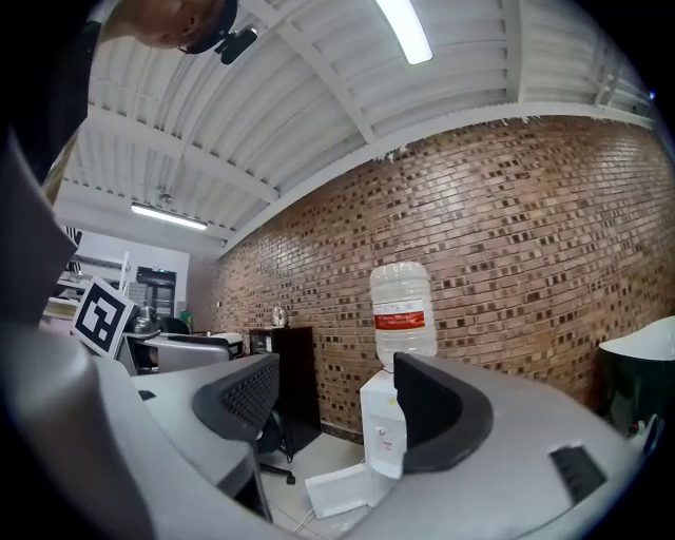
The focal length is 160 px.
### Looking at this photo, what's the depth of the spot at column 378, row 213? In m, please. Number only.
1.2

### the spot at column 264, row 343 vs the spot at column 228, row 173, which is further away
spot at column 228, row 173

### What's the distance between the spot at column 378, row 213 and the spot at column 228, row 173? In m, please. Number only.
1.8

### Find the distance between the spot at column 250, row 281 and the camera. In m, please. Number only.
2.1

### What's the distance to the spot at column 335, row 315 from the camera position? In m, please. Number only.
1.3

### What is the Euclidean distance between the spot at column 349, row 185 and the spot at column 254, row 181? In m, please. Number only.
1.3

